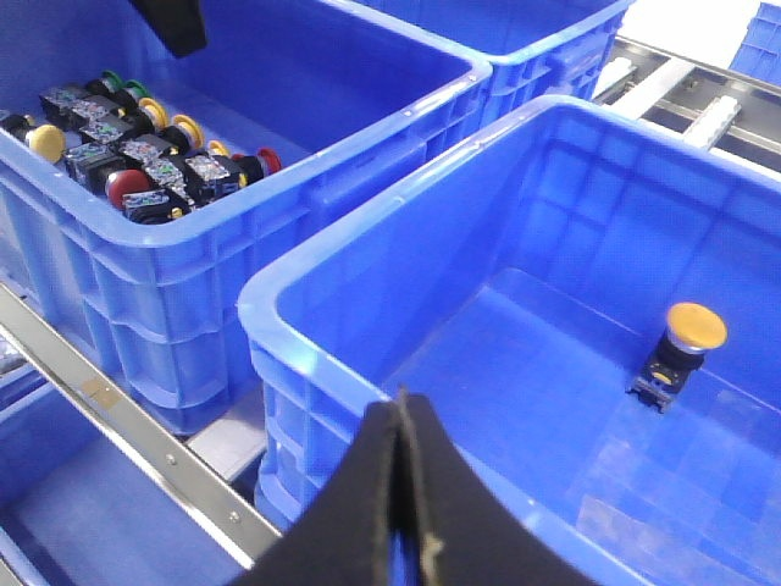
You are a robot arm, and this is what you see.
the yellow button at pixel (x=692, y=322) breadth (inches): 1.5
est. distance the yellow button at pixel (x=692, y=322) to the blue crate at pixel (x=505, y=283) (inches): 6.3
